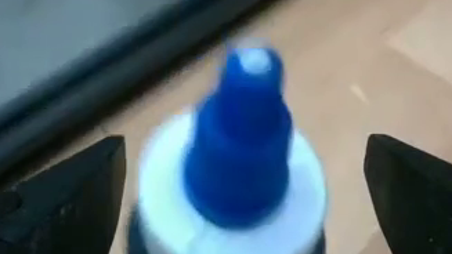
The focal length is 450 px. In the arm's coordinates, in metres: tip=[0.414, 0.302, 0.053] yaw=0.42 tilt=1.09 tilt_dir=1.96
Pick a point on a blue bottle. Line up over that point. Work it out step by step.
Blue bottle: at (237, 178)
Where the gripper would land: (232, 245)
Gap right in the image ≈ -0.009 m
Gap up in the image ≈ -0.032 m (as if seen from straight overhead; perspective puts the point's pixel above the landing spot)
Image right, in the arm's axes = (cos(yaw), sin(yaw)) = (cos(0.42), sin(0.42)) = (0.913, 0.408)
Image up, in the arm's axes = (-sin(yaw), cos(yaw)) = (-0.408, 0.913)
Move = gap right × image right + gap up × image up = -0.009 × (0.913, 0.408) + (-0.032) × (-0.408, 0.913) = (0.005, -0.033) m
Goal = tip + move = (0.414, 0.302) + (0.005, -0.033) = (0.419, 0.269) m
Distance to move = √(0.005² + (-0.033)²) = 0.033 m
Lined up before moving (within 0.02 m)? 0.033 ≥ 0.02, so no
